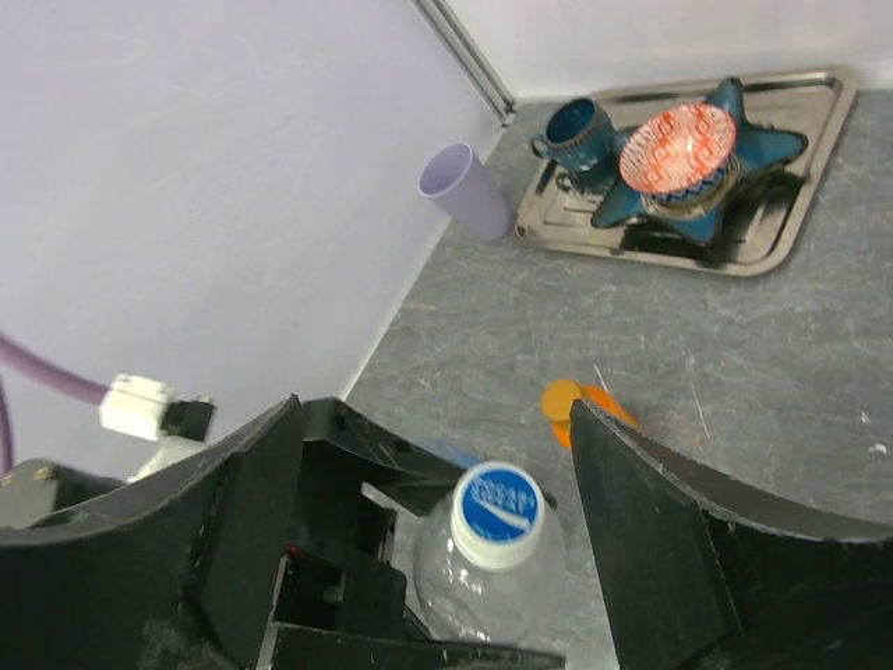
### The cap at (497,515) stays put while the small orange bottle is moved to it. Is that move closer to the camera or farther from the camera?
closer

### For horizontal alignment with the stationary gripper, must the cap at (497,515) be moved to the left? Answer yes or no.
Yes

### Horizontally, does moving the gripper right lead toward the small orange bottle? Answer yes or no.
Yes

